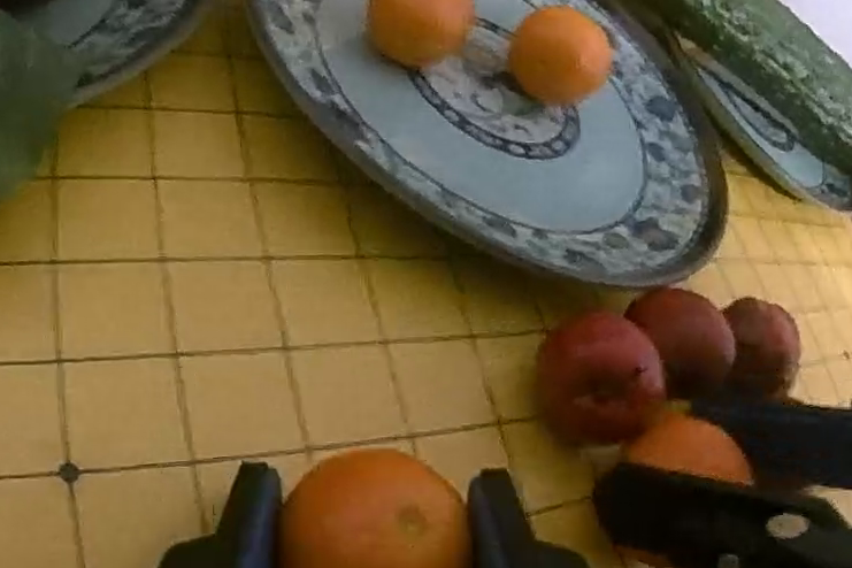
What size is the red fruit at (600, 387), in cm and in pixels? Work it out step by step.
Actual size ≈ 3.0 cm
Edges: (594, 312), (606, 442)
Size in pixels = √((606 − 594)² + (442 − 312)²) = 131 px
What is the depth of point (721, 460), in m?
0.14
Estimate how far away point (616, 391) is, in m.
0.15
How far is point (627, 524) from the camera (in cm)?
13.4
